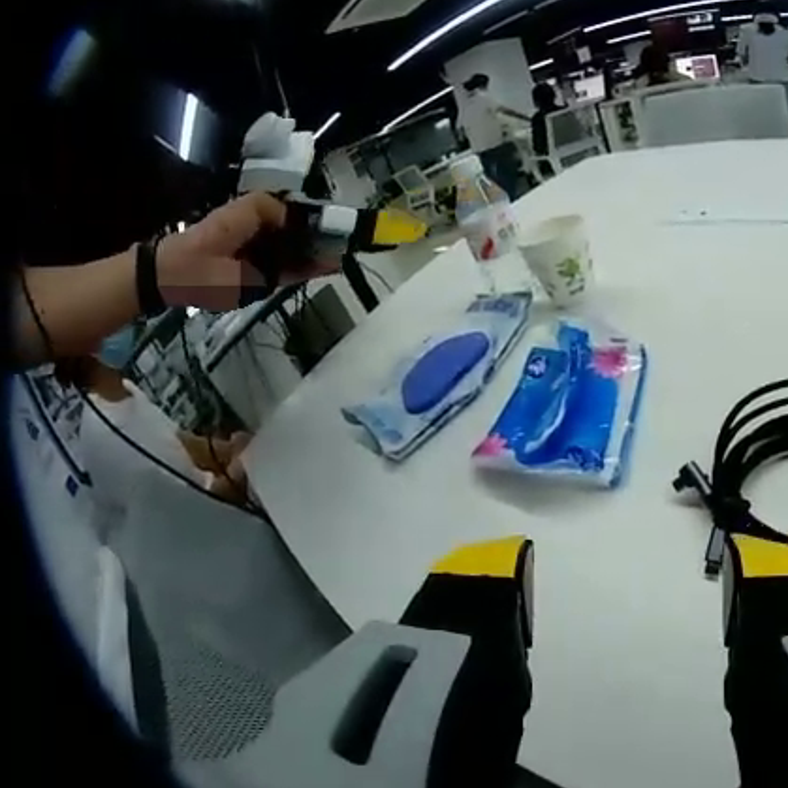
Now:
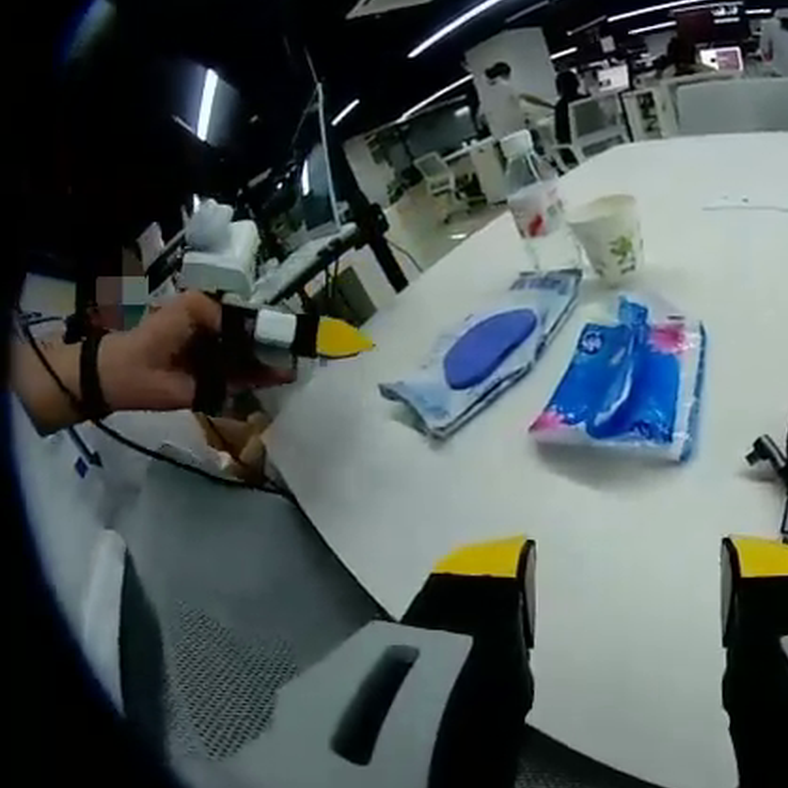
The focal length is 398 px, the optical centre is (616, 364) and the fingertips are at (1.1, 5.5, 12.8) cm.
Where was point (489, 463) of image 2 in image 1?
[436, 487]
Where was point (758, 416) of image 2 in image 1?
[688, 441]
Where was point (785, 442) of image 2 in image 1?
[711, 470]
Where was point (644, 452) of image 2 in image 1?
[573, 478]
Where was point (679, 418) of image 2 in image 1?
[612, 443]
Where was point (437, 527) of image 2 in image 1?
[393, 548]
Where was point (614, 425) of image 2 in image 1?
[547, 452]
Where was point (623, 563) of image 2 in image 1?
[554, 585]
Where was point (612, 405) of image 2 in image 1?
[544, 432]
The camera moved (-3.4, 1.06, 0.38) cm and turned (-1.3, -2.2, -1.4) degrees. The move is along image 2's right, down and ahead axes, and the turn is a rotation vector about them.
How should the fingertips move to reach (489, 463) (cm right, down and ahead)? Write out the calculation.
In image 1: (436, 487)
Lens distortion: too large to triangulate
Depth ≈ 26.5 cm
Right of the camera ≈ -9.0 cm
Down from the camera ≈ 7.0 cm
Offset = (right, down, depth) - fingertips = (-9.0, 7.0, 26.5) - (1.1, 5.5, 12.8) = (-10.1, 1.5, 13.7) cm
Would closing now pinch that exact spot? no
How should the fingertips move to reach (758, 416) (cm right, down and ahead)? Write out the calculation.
In image 1: (688, 441)
Lens distortion: too large to triangulate
Depth ≈ 23.7 cm
Right of the camera ≈ 8.9 cm
Down from the camera ≈ 3.3 cm
Offset = (right, down, depth) - fingertips = (8.9, 3.3, 23.7) - (1.1, 5.5, 12.8) = (7.8, -2.2, 10.9) cm
Would closing now pinch that exact spot? no
